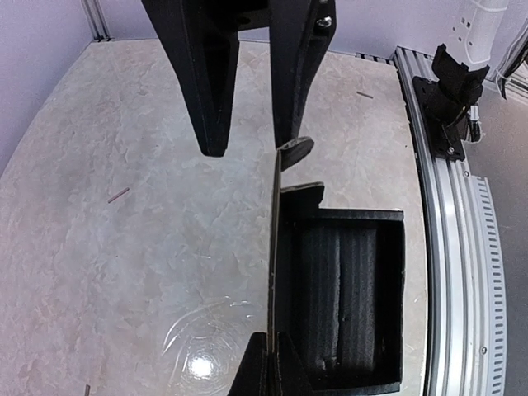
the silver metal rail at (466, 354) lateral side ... right
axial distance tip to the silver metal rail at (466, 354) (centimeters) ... 9.8
